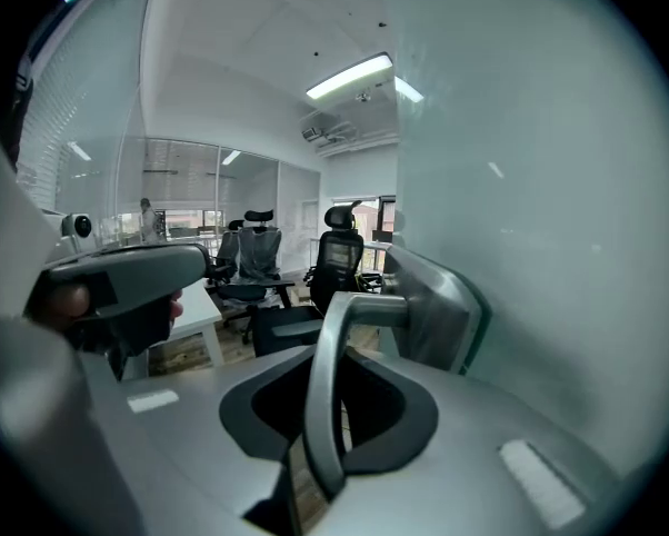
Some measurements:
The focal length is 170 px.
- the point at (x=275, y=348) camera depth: 831 mm
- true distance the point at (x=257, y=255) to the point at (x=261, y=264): 106 mm
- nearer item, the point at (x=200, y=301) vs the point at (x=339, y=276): the point at (x=200, y=301)
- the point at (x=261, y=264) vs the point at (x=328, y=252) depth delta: 589 mm
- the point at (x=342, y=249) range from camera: 1057 mm
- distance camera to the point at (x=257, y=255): 1699 mm
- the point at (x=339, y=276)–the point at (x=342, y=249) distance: 175 mm
